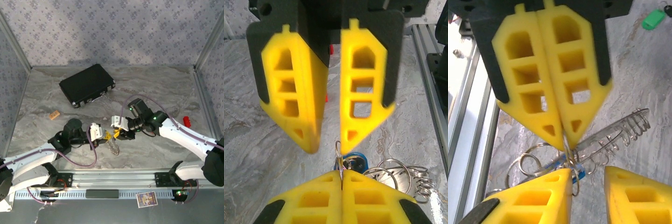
Please say if the green key at (653, 19) is on the left or right of the tool.
Right, that's it.
Forward distance along the tool axis, fingertips to the green key at (653, 19)?
Still 27.8 cm.
